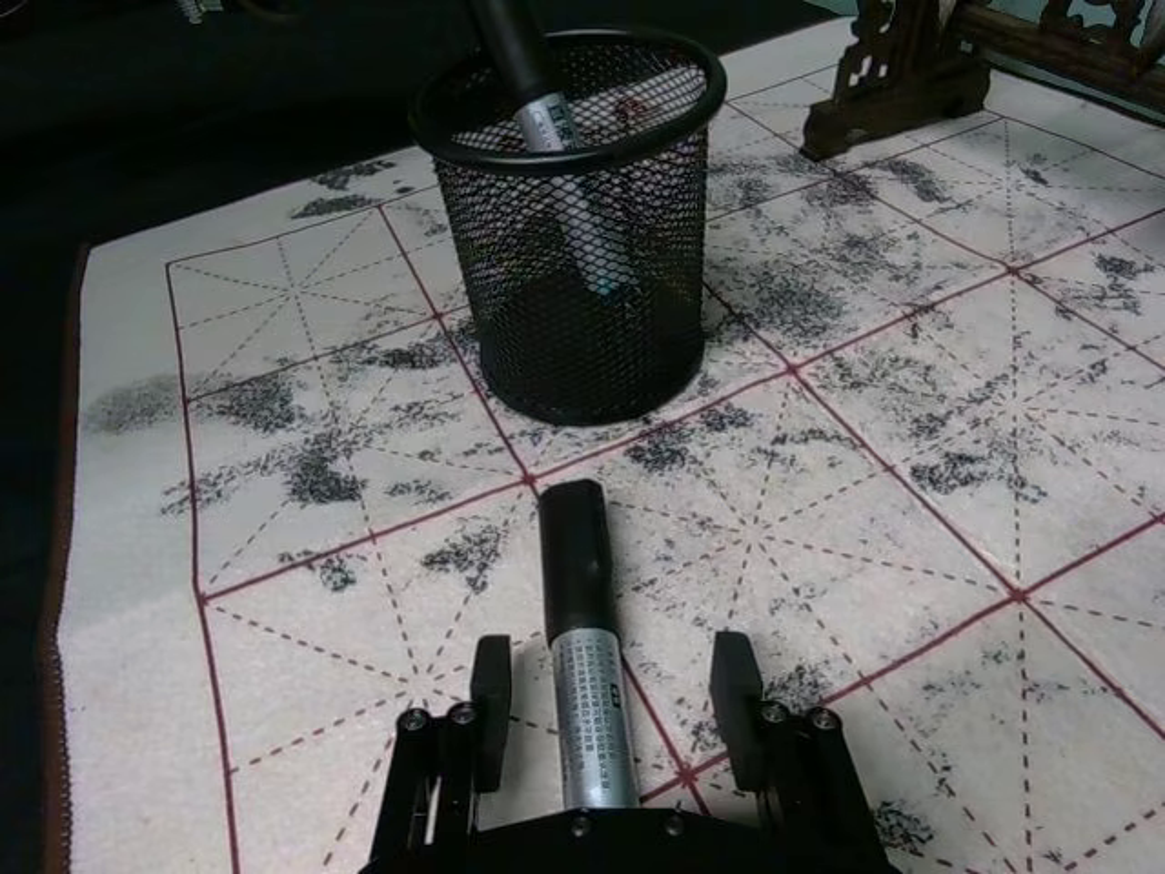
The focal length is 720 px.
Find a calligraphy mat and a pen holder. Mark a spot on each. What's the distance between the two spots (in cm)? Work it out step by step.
Calligraphy mat: pixel (947, 401), depth ≈ 23.4 cm
Pen holder: pixel (603, 310), depth ≈ 21.2 cm
Difference across the image ≈ 11.7 cm
Depth difference = 23.4 − 21.2 = 2.2 cm
Total distance = √(difference across the image² + depth difference²) = √(11.7² + 2.2²) = 11.9 cm
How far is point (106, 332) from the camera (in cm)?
30.6
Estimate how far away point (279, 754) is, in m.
0.176
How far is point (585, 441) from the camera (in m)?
0.238
